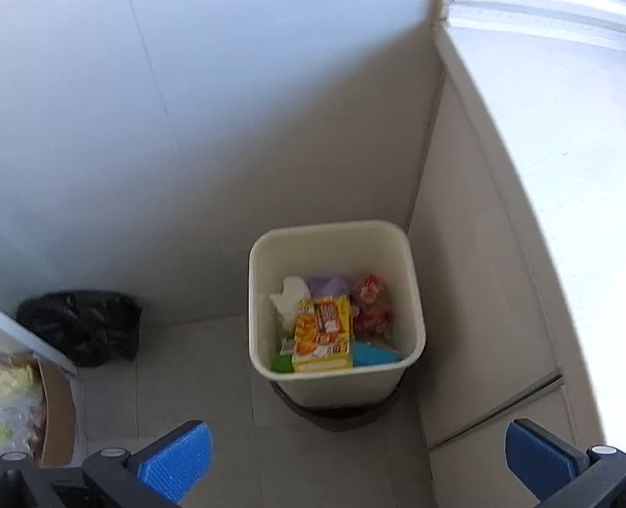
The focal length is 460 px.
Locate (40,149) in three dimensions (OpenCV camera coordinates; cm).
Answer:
(-37.1, -15.3, 52.2)

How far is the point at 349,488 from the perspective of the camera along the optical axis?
2.757ft

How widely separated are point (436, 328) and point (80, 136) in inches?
23.45

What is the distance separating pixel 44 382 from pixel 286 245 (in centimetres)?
62.8

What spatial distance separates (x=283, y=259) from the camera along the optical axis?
67.1 centimetres

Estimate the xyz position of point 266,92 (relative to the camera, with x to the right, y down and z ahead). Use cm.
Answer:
(-5.8, -19.5, 51.6)

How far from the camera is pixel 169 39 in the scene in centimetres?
43.0

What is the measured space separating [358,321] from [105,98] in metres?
0.50

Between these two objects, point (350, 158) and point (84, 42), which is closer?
point (84, 42)

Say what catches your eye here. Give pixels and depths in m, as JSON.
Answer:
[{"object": "yellow cardboard snack box", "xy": [323, 335], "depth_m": 0.616}]

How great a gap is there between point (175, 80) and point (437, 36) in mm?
300

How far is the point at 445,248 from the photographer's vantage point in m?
0.60

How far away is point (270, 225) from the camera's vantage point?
2.485ft

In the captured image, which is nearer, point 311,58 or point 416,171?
point 311,58

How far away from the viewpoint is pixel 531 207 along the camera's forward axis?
1.121 ft

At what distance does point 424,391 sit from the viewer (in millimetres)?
812

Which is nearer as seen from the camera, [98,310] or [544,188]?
[544,188]

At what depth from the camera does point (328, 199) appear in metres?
0.71
